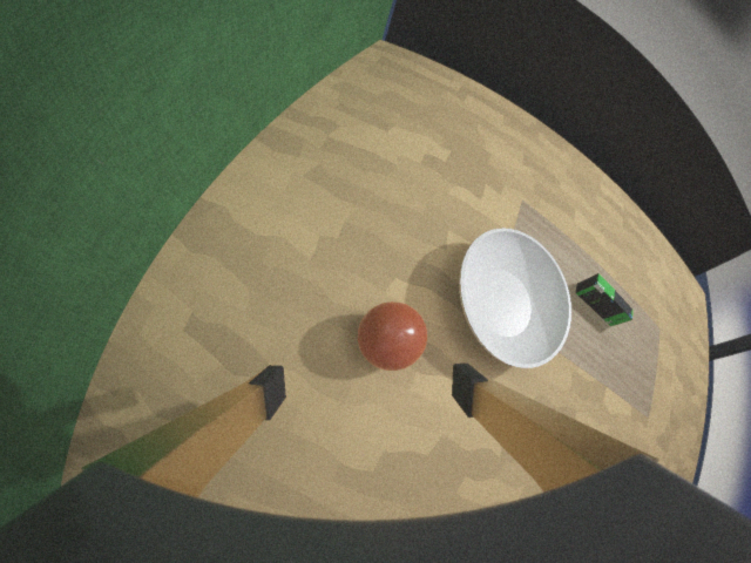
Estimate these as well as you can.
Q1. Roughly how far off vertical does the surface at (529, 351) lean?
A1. 48°

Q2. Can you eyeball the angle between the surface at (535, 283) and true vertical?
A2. 56°

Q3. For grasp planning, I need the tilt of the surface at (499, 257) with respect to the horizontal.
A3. 35°

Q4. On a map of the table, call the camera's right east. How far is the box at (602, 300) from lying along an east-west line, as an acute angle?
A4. 31°

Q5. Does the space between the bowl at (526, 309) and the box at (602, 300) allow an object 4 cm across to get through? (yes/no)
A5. yes

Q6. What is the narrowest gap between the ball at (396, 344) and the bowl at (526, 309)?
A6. 5 cm

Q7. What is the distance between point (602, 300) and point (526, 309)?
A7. 16 cm

